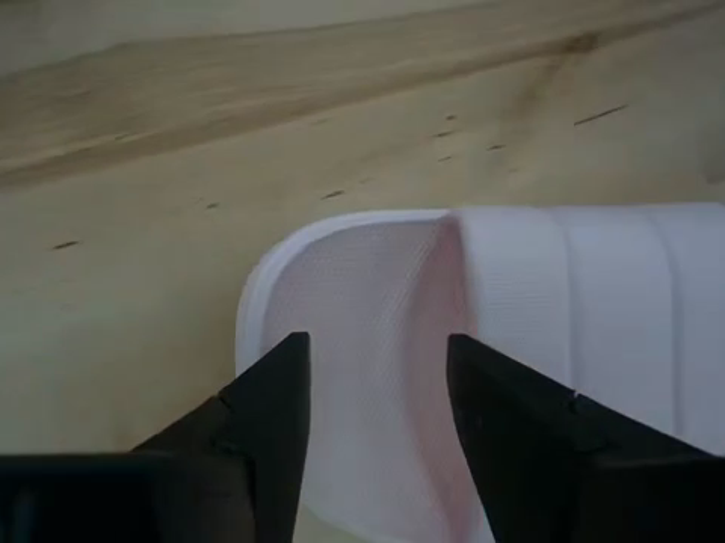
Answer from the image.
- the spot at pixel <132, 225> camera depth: 0.139 m
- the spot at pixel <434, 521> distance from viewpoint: 0.142 m
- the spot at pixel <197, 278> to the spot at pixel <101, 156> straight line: 0.045 m
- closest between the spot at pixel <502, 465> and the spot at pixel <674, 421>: the spot at pixel <502, 465>
